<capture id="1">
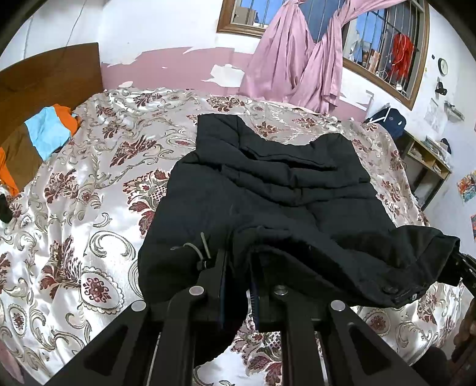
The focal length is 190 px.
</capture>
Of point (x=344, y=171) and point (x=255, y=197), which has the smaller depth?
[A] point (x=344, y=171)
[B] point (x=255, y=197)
[B]
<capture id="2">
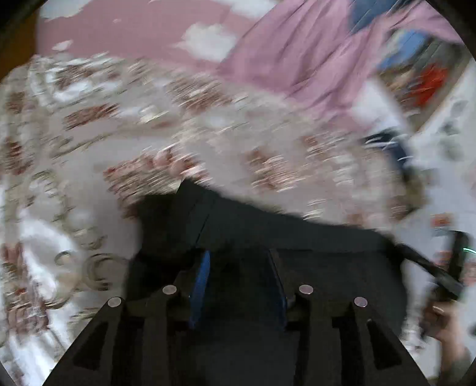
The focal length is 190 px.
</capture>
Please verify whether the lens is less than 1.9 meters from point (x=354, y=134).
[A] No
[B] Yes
[B]
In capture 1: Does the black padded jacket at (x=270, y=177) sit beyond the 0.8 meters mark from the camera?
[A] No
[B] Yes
[A]
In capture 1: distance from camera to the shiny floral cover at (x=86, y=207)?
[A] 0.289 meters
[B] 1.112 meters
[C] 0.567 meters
[A]
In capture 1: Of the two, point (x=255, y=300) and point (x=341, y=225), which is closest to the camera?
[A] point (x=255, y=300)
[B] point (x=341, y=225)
[A]
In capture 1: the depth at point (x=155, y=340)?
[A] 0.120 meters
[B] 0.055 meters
[B]
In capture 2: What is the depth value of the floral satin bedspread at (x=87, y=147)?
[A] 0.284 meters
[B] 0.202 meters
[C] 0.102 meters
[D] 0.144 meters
[B]
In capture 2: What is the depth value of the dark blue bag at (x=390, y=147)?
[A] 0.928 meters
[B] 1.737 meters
[A]
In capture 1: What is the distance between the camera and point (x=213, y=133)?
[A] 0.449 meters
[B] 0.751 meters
[A]
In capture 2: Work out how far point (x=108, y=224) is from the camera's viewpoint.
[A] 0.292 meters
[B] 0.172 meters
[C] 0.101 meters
[B]
